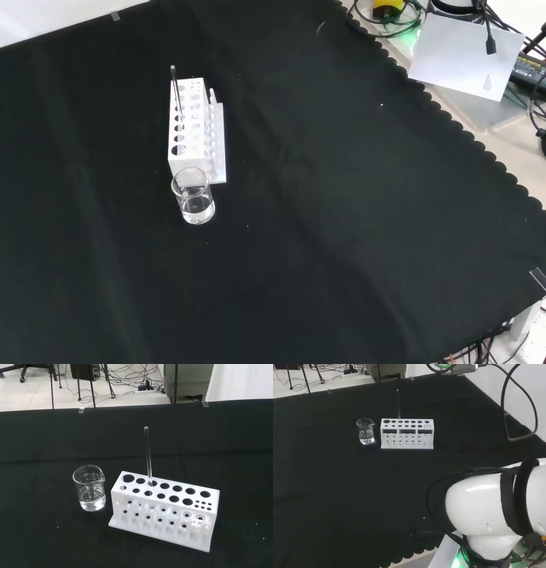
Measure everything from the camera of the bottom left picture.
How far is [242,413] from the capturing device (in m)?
0.98

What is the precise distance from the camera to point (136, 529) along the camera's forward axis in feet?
1.94

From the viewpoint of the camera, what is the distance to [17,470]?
0.77 m

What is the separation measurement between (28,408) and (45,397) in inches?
10.19

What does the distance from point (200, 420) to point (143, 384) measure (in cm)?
228.0

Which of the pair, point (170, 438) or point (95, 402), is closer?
point (170, 438)

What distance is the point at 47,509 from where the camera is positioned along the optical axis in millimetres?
652

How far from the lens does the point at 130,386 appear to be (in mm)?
3102

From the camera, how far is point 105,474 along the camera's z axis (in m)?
0.74

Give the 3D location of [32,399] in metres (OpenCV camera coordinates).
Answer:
(-1.135, -0.720, 2.828)

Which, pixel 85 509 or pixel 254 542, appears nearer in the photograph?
pixel 254 542

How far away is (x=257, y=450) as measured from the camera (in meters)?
0.81

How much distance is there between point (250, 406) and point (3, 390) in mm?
2913

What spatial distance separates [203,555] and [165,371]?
2.22 metres

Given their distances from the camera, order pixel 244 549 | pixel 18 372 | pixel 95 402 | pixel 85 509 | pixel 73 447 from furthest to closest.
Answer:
pixel 18 372, pixel 95 402, pixel 73 447, pixel 85 509, pixel 244 549

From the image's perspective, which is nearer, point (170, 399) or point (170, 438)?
point (170, 438)

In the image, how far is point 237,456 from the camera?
78.9 cm

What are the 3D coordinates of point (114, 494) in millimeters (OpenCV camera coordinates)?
(-53, 64, 579)

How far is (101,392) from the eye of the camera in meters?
2.99

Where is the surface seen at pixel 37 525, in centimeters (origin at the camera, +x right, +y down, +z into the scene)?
(-23.5, 13.9, 61.7)

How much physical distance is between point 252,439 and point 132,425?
1.333ft

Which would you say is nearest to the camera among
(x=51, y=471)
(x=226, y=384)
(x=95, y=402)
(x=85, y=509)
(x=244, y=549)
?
(x=244, y=549)

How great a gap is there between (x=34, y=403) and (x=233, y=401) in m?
2.29
